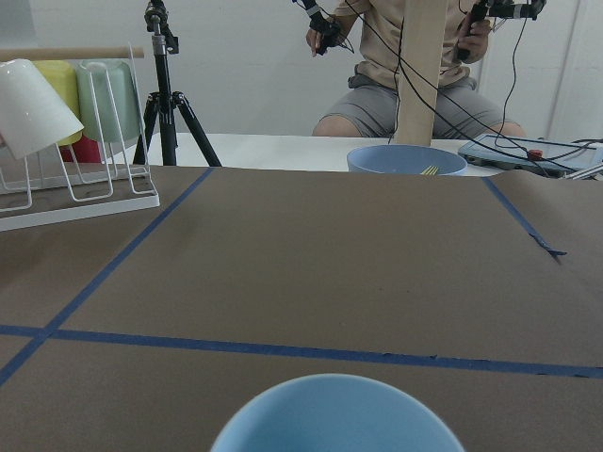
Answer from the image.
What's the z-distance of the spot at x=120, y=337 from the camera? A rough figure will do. About 31 centimetres from the camera.
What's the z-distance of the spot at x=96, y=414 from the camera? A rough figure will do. About 24 centimetres from the camera.
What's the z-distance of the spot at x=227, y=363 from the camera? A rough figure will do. About 28 centimetres from the camera.
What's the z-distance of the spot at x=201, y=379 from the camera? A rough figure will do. About 27 centimetres from the camera.
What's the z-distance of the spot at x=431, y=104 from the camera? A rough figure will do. About 116 centimetres from the camera.
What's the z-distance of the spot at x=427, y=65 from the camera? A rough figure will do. About 113 centimetres from the camera.
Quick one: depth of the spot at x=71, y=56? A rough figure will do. Close to 47 centimetres.
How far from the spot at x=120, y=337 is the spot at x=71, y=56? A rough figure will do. Looks like 34 centimetres.
